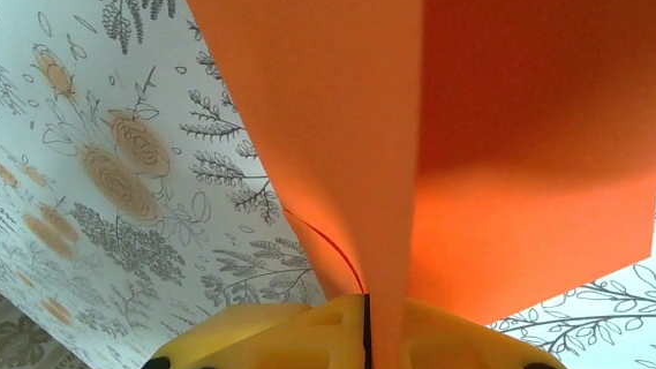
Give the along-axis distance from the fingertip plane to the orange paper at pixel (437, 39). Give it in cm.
Approx. 1.1 centimetres
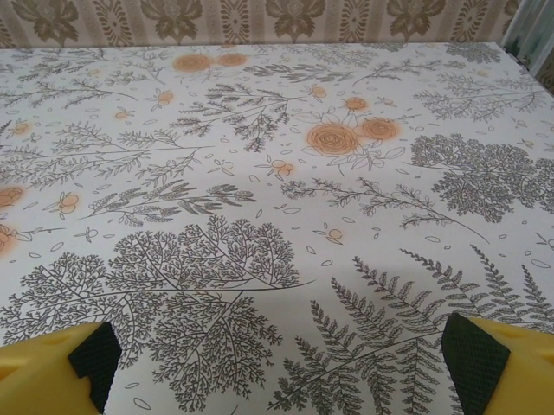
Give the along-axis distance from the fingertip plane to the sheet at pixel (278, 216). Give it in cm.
Approx. 12.4 centimetres
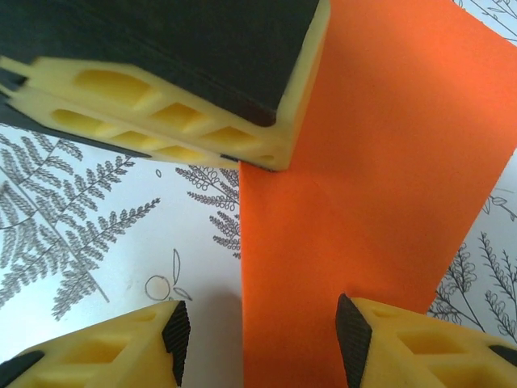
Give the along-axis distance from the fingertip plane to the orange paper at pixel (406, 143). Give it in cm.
Approx. 5.1 centimetres
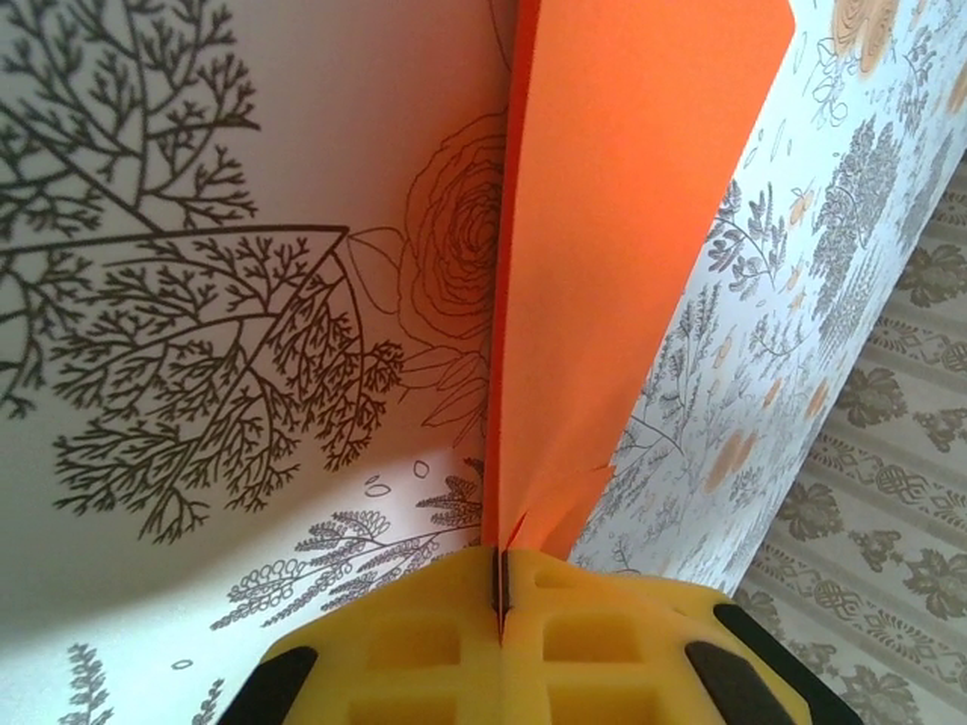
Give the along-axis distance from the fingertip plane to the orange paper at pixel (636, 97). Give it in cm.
Approx. 5.3 centimetres
